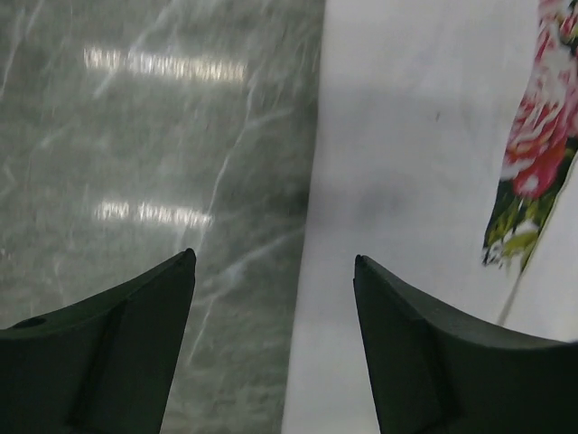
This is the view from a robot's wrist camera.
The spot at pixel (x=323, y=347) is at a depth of 25.5 cm.
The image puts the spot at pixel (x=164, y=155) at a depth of 20.5 cm.
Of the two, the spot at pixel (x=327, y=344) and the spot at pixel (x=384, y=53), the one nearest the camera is the spot at pixel (x=384, y=53).
